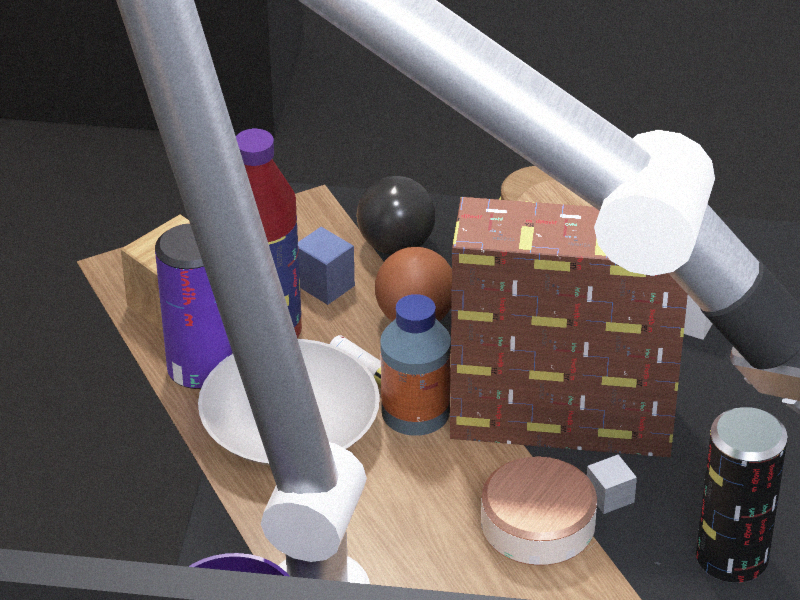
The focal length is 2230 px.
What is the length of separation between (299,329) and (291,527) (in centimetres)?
35.0

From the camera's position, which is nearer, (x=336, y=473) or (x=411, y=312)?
(x=336, y=473)

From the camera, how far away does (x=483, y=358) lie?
167.2 cm

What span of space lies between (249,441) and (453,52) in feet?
1.934

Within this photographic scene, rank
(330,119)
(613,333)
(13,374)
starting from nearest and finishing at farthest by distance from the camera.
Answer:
(613,333) < (13,374) < (330,119)

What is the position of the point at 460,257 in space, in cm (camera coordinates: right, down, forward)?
(4.4, -3.1, 161.0)

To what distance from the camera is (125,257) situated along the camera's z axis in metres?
1.813

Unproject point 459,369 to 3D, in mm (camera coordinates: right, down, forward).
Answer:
(45, 52, 1683)

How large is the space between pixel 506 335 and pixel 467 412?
8.7 centimetres

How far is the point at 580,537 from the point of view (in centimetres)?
162.6

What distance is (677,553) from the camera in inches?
64.72

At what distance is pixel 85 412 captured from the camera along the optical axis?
9.189 feet

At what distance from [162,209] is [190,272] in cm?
142.8

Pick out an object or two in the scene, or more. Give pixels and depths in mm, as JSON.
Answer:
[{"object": "box", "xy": [558, 334], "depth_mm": 1647}]

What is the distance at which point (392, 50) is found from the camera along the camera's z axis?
1215 mm

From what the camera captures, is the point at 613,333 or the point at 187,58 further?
the point at 613,333

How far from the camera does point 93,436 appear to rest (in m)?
2.769

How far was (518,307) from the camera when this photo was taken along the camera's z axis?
5.362ft
